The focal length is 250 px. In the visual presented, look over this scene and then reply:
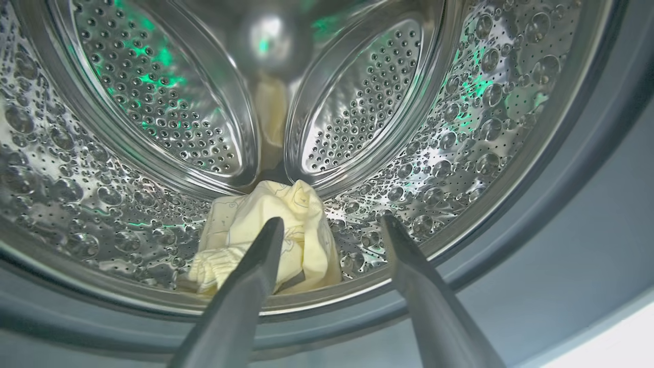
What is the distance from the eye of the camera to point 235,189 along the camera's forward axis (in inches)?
13.34

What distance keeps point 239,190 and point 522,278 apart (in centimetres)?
30.7

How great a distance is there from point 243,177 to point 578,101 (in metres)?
0.32

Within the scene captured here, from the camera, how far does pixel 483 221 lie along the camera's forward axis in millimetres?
158

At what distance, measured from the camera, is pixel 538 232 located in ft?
0.44

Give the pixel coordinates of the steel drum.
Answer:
(154, 102)

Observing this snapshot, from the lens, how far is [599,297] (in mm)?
105

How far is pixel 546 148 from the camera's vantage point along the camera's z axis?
13.3 centimetres

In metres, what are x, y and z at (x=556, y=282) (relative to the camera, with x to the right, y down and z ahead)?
(0.116, 0.054, 0.121)

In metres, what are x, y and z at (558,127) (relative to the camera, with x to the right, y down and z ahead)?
(0.123, -0.026, 0.129)

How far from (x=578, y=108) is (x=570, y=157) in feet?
0.08

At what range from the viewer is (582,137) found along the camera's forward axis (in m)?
0.12

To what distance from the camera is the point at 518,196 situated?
14.4 centimetres

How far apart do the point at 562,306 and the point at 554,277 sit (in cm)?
1.4

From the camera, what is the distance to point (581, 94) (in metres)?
0.12
